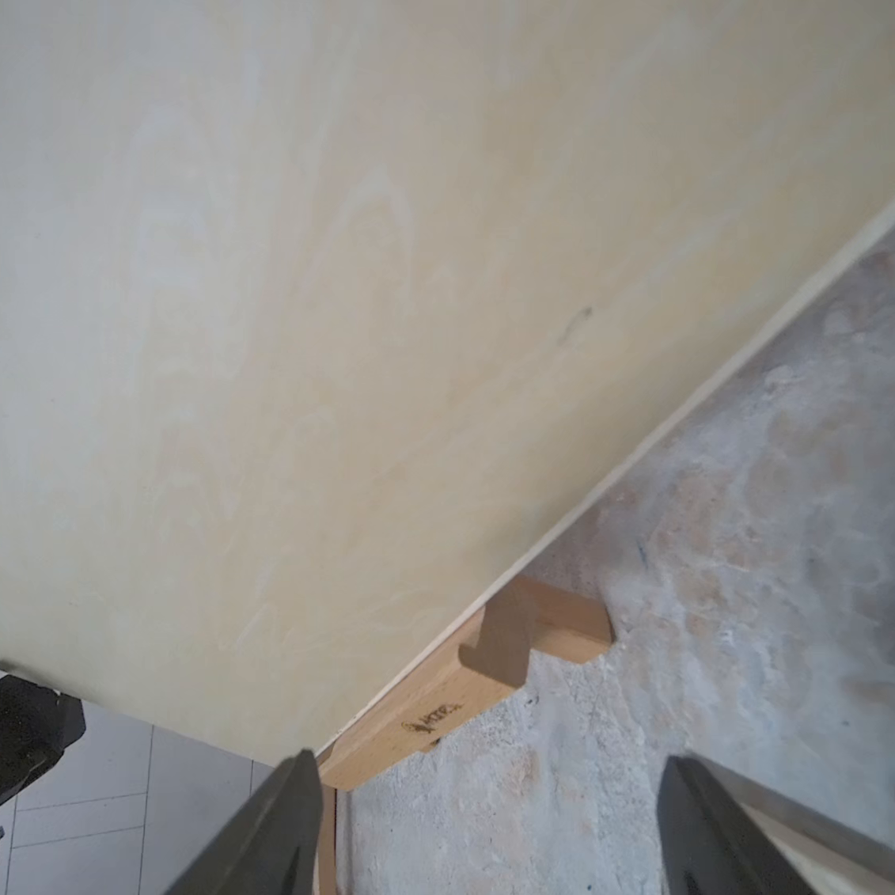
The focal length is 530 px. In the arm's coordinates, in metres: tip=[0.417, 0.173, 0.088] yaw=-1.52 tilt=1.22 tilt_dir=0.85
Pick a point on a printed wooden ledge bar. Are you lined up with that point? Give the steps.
Printed wooden ledge bar: at (537, 617)
Going straight down, the gripper lands at: (761, 738)
Offset right in the image ≈ -0.058 m
Offset up in the image ≈ 0.025 m
Image right, in the arm's axes = (cos(yaw), sin(yaw)) = (cos(-1.52), sin(-1.52)) = (0.051, -0.999)
Image up, in the arm's axes = (-sin(yaw), cos(yaw)) = (0.999, 0.051)
Move = offset right × image right + offset up × image up = -0.058 × (0.051, -0.999) + 0.025 × (0.999, 0.051) = (0.022, 0.059) m
Target = tip + move = (0.417, 0.173) + (0.022, 0.059) = (0.439, 0.232) m
Length of the move = √(0.022² + 0.059²) = 0.063 m
Lined up (within 0.02 m)? 0.063 ≥ 0.02, so no
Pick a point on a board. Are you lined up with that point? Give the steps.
Board: at (248, 284)
Going straight down, the gripper lands at: (761, 738)
Offset right in the image ≈ 0.007 m (measured parallel to the ground, though from here the point appears left of the landing spot)
Offset up in the image ≈ 0.074 m
Image right, in the arm's axes = (cos(yaw), sin(yaw)) = (cos(-1.52), sin(-1.52)) = (0.051, -0.999)
Image up, in the arm's axes = (-sin(yaw), cos(yaw)) = (0.999, 0.051)
Move = offset right × image right + offset up × image up = 0.007 × (0.051, -0.999) + 0.074 × (0.999, 0.051) = (0.074, -0.003) m
Target = tip + move = (0.417, 0.173) + (0.074, -0.003) = (0.491, 0.170) m
Length of the move = √(0.074² + (-0.003)²) = 0.074 m
Lined up (within 0.02 m)? 0.074 ≥ 0.02, so no
